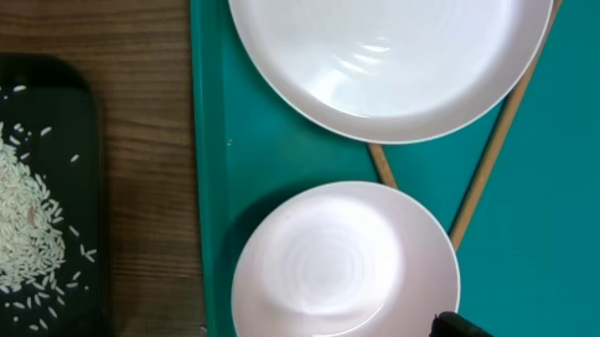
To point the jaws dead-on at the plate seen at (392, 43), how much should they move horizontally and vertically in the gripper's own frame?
That's 7.1 centimetres to the right and 4.3 centimetres up.
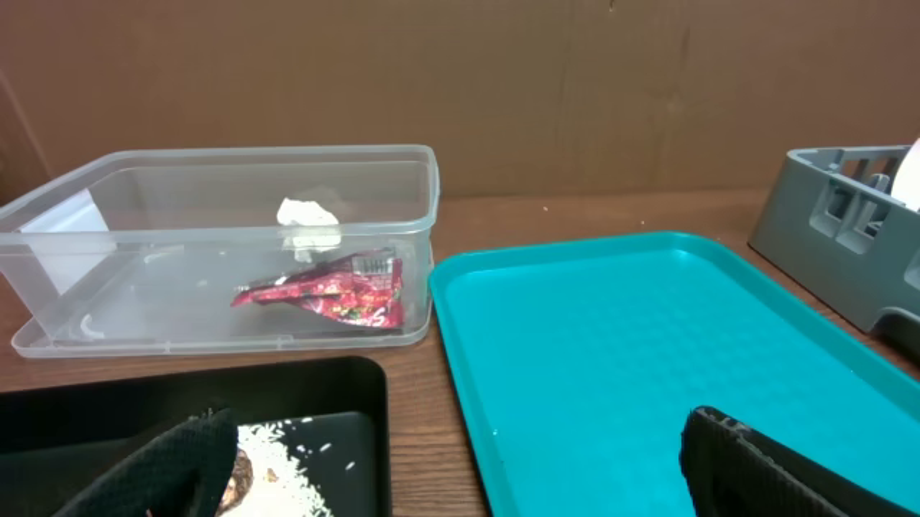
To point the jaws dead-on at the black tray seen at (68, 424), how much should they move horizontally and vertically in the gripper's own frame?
That's 23.3 centimetres to the left and 13.7 centimetres down.
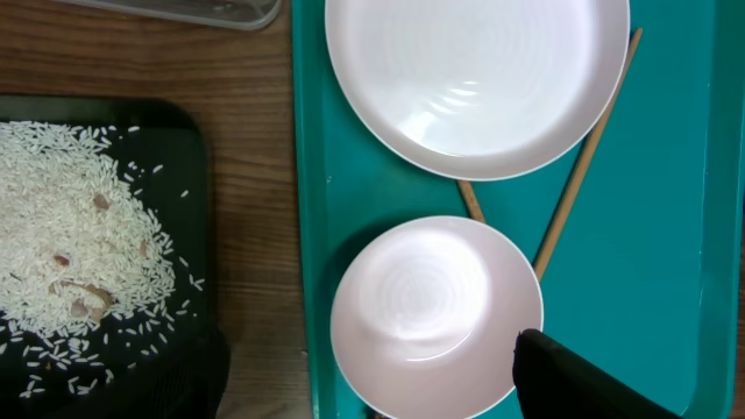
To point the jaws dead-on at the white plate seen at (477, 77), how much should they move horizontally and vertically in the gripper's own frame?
That's 6.7 centimetres to the right and 4.2 centimetres up.
